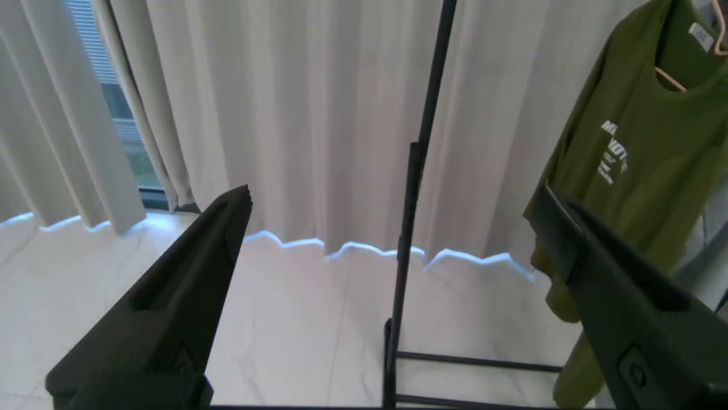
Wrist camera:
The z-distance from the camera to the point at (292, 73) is 123.6cm.
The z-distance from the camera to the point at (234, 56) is 121.8cm.
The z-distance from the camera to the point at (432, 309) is 134.6cm.
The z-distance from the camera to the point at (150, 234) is 160.0cm.
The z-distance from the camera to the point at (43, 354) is 109.3cm.
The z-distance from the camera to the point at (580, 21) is 108.5cm.
